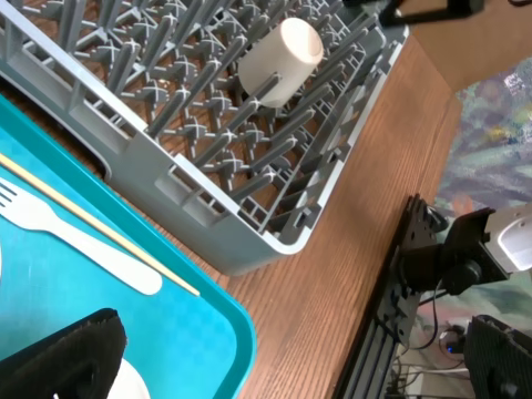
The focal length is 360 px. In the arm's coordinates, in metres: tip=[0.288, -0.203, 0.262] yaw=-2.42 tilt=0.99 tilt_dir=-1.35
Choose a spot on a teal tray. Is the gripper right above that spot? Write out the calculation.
Teal tray: pixel (190, 353)
Spot straight below the gripper: (102, 332)
Gap right in the image ≈ 0.078 m
Gap up in the image ≈ -0.016 m
Image right, in the arm's axes = (cos(yaw), sin(yaw)) = (cos(-2.42), sin(-2.42)) = (-0.751, -0.661)
Image up, in the arm's axes = (-sin(yaw), cos(yaw)) = (0.661, -0.751)
Move = gap right · image right + gap up · image up = 0.078 · (-0.751, -0.661) + (-0.016) · (0.661, -0.751) = (-0.069, -0.040) m
Goal = tip + move = (0.288, -0.203) + (-0.069, -0.040) = (0.219, -0.243) m
Distance to move = √((-0.069)² + (-0.040)²) = 0.080 m
Lined up (within 0.02 m)? 0.080 ≥ 0.02, so no
